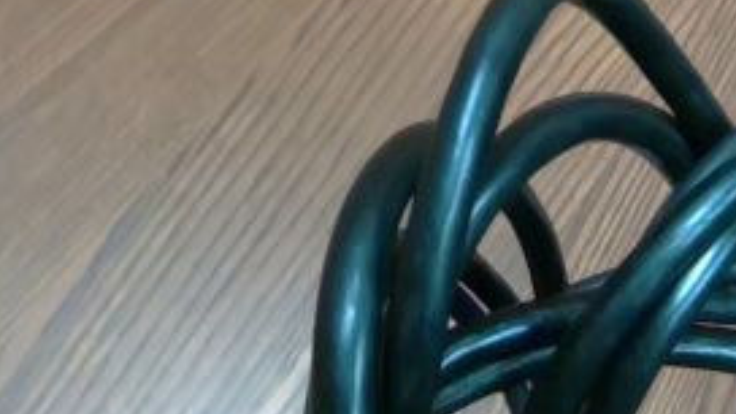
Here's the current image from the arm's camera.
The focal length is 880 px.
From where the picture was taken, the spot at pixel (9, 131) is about 47 centimeters away.
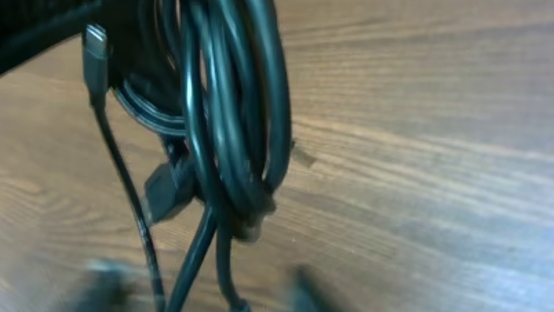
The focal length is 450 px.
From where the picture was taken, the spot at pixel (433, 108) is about 40 centimeters away.
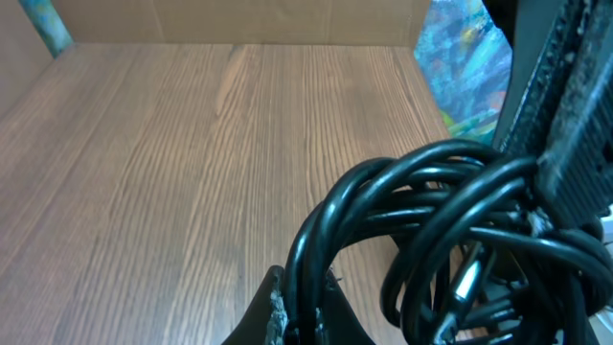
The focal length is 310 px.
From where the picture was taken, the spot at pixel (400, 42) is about 74 centimeters away.
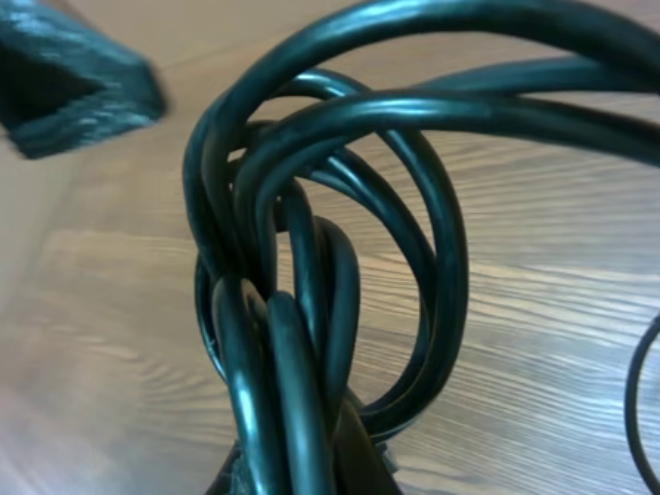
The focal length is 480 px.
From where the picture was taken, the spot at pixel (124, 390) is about 59 centimeters away.
